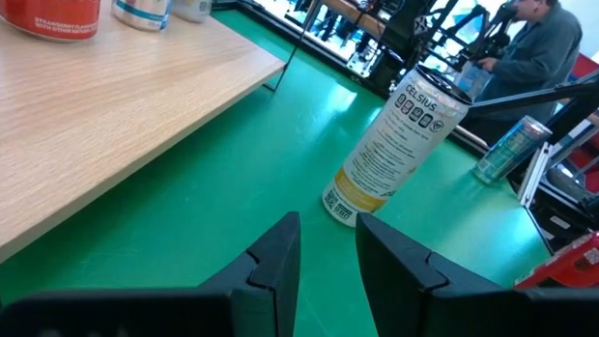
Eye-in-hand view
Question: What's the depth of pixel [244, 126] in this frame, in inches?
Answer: Roughly 15.2 inches.

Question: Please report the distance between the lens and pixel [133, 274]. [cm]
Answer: Roughly 19.4 centimetres.

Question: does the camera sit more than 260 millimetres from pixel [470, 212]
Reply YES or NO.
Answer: YES.

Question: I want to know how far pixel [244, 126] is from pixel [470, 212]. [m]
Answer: Roughly 0.387 metres.

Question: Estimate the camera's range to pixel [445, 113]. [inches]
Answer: Roughly 9.5 inches.

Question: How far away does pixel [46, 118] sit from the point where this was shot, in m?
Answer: Roughly 0.187 metres.

